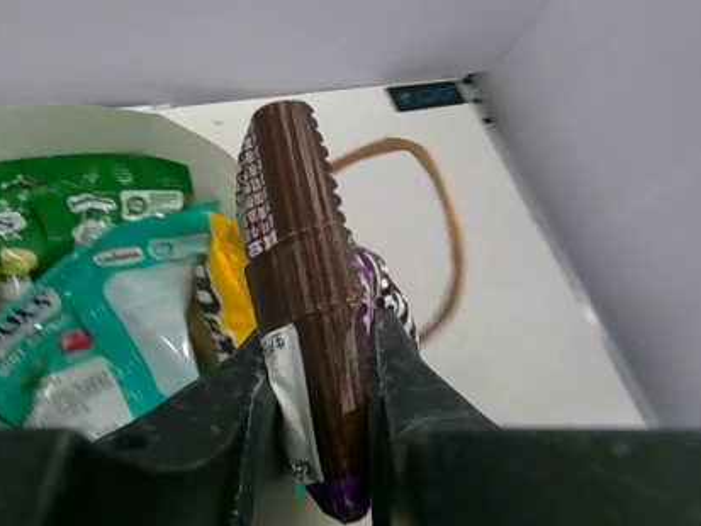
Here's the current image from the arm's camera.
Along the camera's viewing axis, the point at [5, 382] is 261mm out.
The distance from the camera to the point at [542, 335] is 684mm.
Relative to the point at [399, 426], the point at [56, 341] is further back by 194mm.
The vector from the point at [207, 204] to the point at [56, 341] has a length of 93mm.
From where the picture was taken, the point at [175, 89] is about 603mm away.
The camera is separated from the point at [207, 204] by 323mm.
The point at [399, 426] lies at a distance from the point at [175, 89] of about 576mm.
